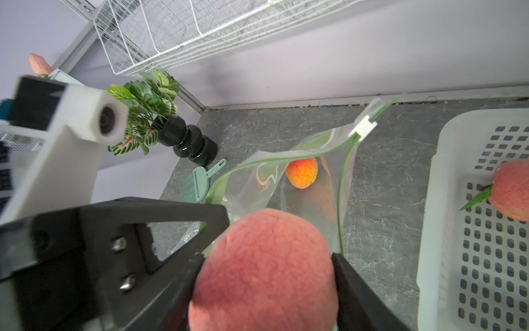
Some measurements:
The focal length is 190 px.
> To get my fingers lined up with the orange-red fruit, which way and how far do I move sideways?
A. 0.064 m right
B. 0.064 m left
A. 0.064 m right
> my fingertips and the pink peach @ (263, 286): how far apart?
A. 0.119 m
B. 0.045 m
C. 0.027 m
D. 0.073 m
C. 0.027 m
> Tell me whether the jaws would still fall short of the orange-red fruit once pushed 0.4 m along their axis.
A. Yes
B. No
B. No
